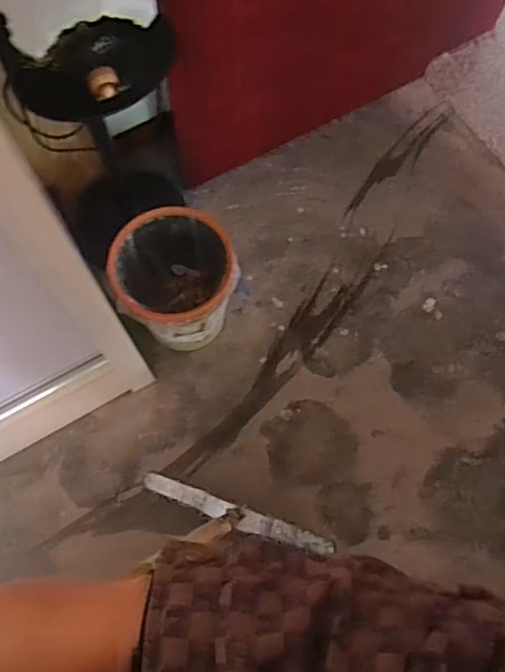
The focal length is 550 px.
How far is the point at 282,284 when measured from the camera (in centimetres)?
145.5

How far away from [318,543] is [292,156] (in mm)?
1037

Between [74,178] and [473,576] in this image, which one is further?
[74,178]

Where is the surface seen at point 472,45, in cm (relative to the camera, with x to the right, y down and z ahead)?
(69.0, -91.2, 173.9)

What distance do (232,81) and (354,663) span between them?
1.272 m

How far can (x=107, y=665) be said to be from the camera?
0.280 metres

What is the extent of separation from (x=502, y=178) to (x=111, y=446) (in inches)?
50.44

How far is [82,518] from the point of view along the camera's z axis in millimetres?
1240

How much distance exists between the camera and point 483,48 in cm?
174.0

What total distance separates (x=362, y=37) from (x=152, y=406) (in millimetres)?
1077

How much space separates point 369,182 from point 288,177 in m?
0.229

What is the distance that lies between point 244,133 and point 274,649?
1.395m

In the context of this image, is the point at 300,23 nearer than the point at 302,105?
Yes

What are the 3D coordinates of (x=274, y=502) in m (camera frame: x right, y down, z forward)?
(0.050, 0.381, 1.267)

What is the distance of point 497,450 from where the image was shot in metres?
1.319

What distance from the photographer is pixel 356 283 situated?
1.459 m

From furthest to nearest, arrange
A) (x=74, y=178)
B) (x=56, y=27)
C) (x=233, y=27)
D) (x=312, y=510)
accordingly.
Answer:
(x=74, y=178) → (x=312, y=510) → (x=233, y=27) → (x=56, y=27)

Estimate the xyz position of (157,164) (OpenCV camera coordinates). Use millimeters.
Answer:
(-260, -473, 1524)

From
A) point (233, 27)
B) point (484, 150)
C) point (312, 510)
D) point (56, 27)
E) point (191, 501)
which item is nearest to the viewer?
point (56, 27)

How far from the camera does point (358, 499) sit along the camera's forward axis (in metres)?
1.276

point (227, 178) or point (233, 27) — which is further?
point (227, 178)

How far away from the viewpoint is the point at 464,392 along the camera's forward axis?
4.467ft

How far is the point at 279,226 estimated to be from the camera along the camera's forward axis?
1546 millimetres
